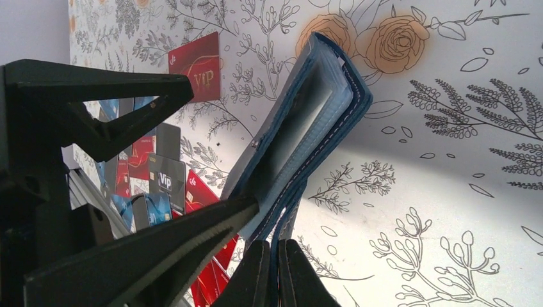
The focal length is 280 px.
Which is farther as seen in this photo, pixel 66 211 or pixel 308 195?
pixel 308 195

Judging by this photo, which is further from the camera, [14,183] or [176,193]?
[176,193]

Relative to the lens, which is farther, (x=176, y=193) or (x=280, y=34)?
(x=176, y=193)

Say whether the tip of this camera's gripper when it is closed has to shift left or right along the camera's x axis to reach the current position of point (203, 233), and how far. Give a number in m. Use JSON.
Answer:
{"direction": "left", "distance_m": 0.029}

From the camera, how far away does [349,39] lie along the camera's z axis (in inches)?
5.65

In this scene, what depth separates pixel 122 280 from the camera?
0.275 feet

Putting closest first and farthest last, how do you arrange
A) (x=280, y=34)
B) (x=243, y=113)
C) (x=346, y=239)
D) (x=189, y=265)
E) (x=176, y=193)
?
(x=189, y=265) → (x=346, y=239) → (x=280, y=34) → (x=243, y=113) → (x=176, y=193)

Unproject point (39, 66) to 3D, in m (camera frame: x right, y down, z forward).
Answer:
(-0.110, -0.042, 0.128)

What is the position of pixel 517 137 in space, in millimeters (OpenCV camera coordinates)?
(92, -7, 102)

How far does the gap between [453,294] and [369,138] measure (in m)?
0.080

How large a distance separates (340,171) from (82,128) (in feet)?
0.466

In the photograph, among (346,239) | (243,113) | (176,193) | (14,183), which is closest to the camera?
(14,183)

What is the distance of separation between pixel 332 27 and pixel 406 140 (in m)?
0.073

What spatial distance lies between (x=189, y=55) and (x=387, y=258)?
8.87 inches

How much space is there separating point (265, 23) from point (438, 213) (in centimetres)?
15.2

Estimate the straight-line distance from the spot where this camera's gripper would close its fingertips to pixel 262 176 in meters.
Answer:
0.032

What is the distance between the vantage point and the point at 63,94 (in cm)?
12.8

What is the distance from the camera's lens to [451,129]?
0.116 m

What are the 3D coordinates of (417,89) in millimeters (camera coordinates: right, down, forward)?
(66, -30, 124)

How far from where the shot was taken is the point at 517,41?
0.327 ft

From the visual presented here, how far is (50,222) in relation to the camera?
113mm

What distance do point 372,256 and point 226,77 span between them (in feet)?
0.533

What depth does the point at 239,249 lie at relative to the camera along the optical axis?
225mm

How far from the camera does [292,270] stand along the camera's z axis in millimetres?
69

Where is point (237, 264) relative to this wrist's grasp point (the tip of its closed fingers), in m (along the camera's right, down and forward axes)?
(-0.031, 0.056, 0.133)

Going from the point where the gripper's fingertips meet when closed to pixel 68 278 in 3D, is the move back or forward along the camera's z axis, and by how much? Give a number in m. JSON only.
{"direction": "back", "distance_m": 0.017}

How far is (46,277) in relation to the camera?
0.077m
